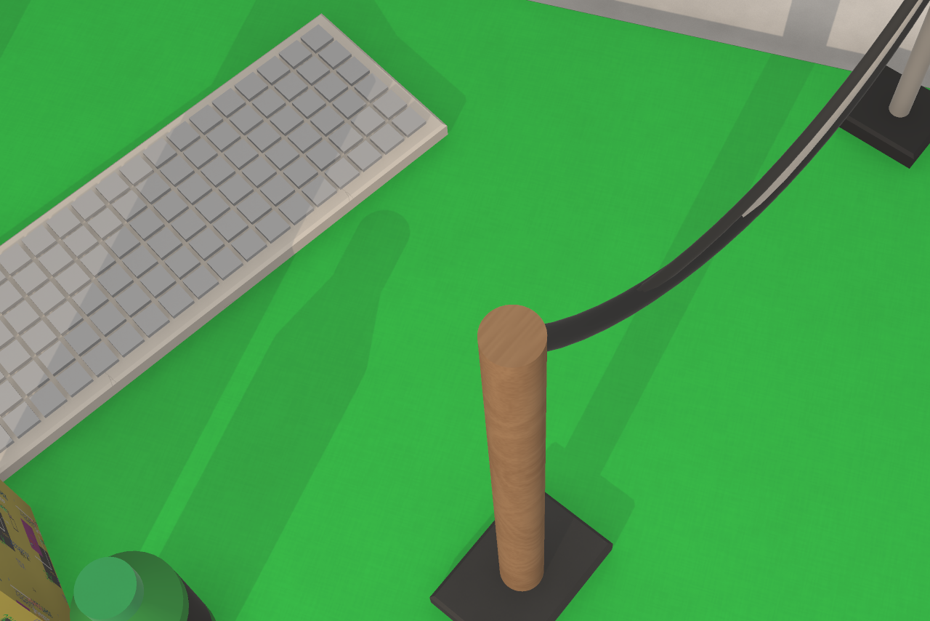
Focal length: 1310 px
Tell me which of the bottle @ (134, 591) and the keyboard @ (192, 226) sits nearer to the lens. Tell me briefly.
the bottle
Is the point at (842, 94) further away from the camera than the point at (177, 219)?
No.
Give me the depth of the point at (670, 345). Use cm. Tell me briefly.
About 79.1 cm.
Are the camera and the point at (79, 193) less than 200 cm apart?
Yes.
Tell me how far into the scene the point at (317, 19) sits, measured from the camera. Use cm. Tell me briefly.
Somewhere near 89.9 cm.
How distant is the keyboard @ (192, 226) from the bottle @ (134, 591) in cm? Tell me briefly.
Close to 27.9 cm.
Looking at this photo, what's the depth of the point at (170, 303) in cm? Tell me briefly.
Approximately 80.2 cm.
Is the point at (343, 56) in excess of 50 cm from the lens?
Yes.
